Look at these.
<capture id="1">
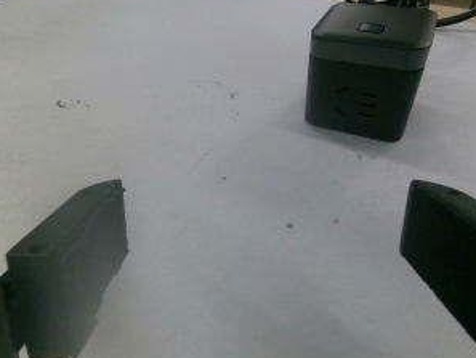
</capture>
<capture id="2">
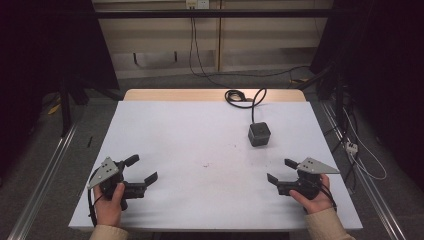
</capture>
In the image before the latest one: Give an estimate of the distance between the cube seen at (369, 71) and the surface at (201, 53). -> Approximately 173 mm.
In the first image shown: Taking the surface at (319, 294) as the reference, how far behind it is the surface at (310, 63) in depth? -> Approximately 58 mm.
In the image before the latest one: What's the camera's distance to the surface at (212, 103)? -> I'd say 245 mm.
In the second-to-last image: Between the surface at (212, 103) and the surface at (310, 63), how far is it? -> I get 78 mm.
